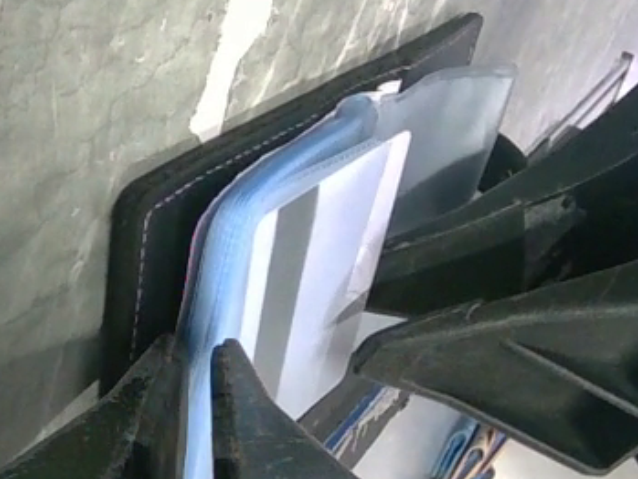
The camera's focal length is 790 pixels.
**Camera-to-point <452, 223> range? Roughly is fine.**
0.21 m

**So how far away from us is point <298, 183> in this picture? Roughly is fine.**
0.15 m

**Point <483, 375> to point <225, 392>, how far? Roughly is fine.**
0.11 m

